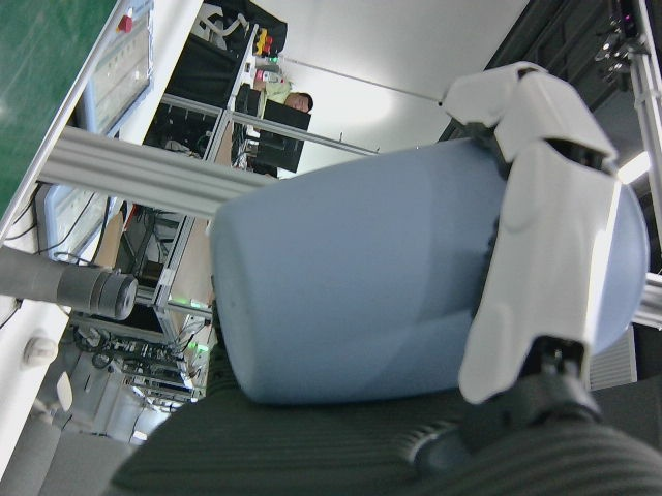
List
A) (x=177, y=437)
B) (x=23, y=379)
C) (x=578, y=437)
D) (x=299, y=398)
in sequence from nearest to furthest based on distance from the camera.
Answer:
(x=578, y=437) → (x=177, y=437) → (x=299, y=398) → (x=23, y=379)

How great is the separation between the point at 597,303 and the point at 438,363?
0.125 ft

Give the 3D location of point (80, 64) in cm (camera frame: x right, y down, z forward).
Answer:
(-18.1, -13.4, 34.2)

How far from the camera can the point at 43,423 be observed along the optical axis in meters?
1.545

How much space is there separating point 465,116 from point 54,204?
924 millimetres

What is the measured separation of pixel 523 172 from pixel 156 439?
91 millimetres

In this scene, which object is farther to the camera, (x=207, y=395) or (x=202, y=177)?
(x=202, y=177)

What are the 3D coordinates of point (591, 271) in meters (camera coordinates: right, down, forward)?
(0.045, 0.003, 0.083)

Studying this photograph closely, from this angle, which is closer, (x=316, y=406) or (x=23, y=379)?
(x=316, y=406)

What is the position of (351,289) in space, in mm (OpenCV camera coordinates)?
(5, 9, 117)

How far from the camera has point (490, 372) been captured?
87mm

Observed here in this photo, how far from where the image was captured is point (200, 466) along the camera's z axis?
3.39 inches

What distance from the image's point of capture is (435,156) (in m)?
0.122

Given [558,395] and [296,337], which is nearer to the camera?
[558,395]

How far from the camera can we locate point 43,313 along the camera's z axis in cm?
100.4

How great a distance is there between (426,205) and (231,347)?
6.6 cm

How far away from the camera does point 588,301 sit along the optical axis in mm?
82

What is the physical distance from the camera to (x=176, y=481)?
0.273 feet

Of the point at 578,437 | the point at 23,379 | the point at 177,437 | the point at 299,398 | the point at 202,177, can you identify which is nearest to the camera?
the point at 578,437

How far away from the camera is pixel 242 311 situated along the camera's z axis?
122mm

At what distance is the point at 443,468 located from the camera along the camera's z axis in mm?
83

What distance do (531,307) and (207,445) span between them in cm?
6.6

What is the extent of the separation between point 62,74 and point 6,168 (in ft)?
0.268
